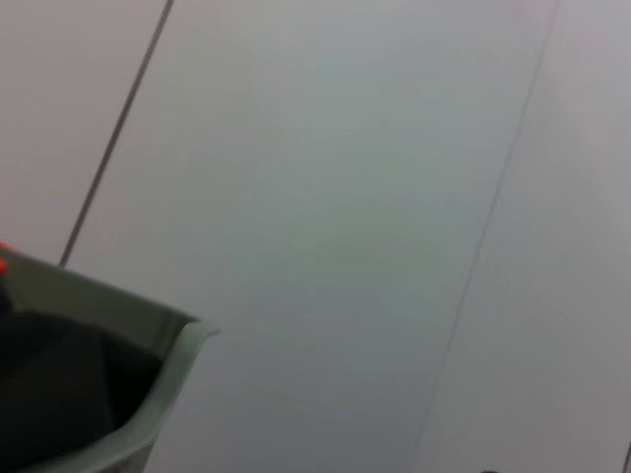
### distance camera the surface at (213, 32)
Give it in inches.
About 19.4 inches from the camera.

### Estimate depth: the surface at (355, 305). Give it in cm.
57.4 centimetres from the camera.

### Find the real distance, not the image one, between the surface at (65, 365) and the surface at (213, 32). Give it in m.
Straight line: 0.396 metres.

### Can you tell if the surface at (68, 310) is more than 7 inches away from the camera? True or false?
true

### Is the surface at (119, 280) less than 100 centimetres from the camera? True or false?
true

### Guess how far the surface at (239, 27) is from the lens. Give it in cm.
Maybe 50.2 centimetres.

